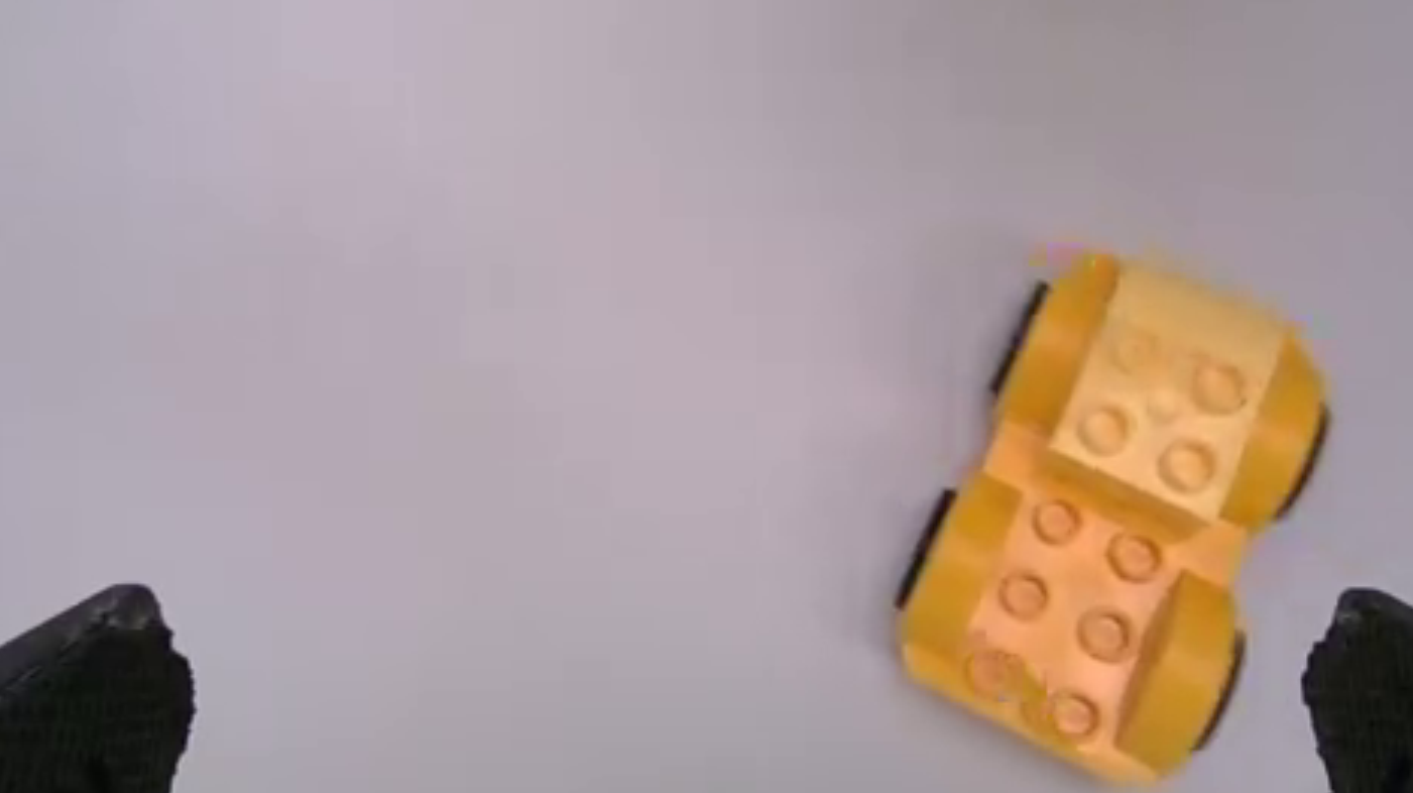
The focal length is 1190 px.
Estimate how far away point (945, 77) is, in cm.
28.8
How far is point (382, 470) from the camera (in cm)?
27.2
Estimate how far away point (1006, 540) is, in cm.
22.8
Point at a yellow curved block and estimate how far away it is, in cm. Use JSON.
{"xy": [1163, 407], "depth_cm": 21.6}
